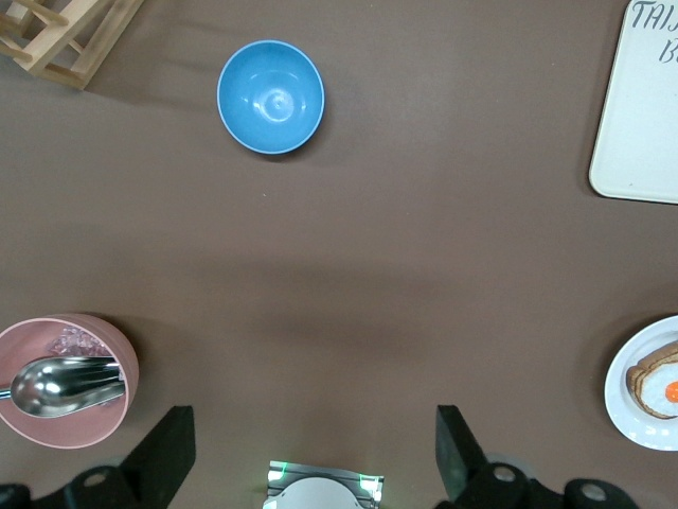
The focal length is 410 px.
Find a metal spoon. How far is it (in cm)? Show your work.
Position in the image: (53, 386)
Edge pixels: (60, 358), (63, 415)
Span in the image = sqrt((63 - 60)^2 + (415 - 358)^2) = 57 px
Real span ≈ 8.6 cm
Depth = focal length * real span / span in the image = 410 * 8.6 / 57 = 61.9 cm
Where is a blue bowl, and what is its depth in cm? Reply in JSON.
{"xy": [269, 89], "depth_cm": 54.5}
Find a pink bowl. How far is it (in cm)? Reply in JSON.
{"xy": [24, 341], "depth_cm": 59.3}
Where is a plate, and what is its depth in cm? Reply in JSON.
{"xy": [650, 432], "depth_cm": 63.5}
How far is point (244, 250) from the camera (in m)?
0.606
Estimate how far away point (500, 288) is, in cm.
61.0
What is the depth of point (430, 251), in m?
0.600
